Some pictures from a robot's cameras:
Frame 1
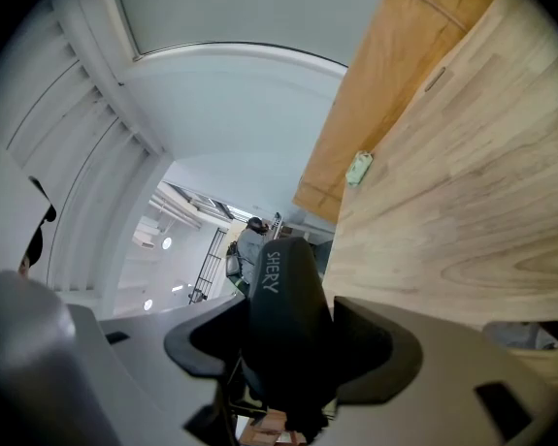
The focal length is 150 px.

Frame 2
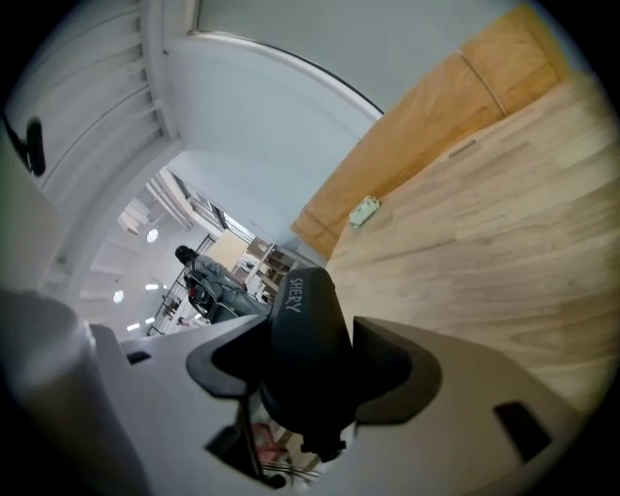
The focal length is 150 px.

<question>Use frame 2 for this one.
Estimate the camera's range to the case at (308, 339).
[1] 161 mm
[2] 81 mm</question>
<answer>[2]</answer>
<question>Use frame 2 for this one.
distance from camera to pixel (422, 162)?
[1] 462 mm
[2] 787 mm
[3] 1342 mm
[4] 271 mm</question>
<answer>[1]</answer>
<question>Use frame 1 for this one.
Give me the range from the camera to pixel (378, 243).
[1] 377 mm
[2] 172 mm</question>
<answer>[1]</answer>
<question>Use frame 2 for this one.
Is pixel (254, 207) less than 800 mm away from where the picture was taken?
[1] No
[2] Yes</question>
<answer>[1]</answer>
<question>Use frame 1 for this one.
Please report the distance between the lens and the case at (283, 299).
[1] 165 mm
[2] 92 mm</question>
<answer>[2]</answer>
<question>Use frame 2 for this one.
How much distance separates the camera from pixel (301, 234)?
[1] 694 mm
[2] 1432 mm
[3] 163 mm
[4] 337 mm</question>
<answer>[2]</answer>
